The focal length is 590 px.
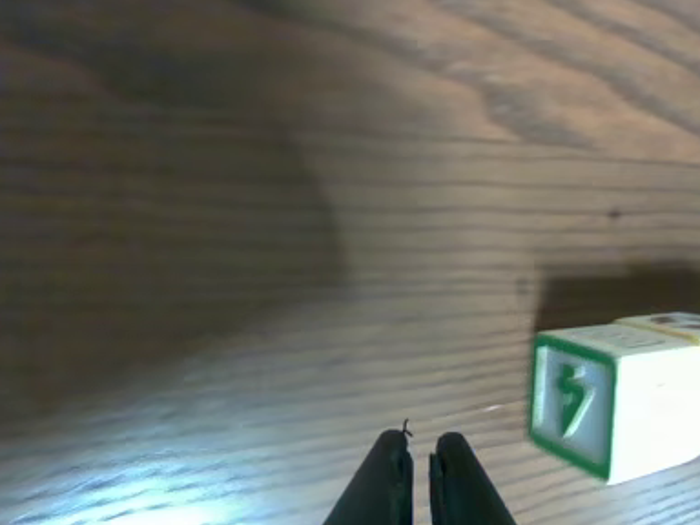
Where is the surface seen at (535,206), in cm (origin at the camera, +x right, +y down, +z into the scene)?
(4.7, -1.4, 14.7)

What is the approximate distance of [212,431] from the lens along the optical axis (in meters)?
0.118

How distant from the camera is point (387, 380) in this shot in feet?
0.437

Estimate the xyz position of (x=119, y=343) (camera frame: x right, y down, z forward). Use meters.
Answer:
(-0.040, 0.014, 0.110)

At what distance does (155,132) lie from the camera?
0.109 m

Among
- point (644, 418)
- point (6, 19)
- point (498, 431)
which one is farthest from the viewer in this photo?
point (498, 431)

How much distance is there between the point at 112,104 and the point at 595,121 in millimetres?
117

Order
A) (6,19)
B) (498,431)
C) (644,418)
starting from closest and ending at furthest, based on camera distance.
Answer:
(6,19) < (644,418) < (498,431)

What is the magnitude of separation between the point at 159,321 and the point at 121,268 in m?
0.012

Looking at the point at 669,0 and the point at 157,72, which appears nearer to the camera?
the point at 157,72

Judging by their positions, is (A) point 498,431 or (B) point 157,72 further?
(A) point 498,431

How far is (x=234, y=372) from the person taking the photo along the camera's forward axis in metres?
0.119

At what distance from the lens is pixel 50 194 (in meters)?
0.103

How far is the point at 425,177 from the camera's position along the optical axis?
0.435 ft

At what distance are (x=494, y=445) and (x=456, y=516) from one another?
0.089 meters

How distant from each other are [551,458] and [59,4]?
0.495 feet

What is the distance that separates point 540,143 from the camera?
0.146m

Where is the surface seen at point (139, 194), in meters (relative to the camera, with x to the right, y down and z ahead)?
(-0.036, -0.012, 0.109)

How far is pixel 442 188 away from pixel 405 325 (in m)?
0.032

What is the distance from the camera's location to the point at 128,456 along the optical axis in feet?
0.369

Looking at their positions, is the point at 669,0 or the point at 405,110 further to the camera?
the point at 669,0

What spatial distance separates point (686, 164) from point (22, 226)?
0.565ft

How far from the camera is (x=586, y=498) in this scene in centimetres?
16.5
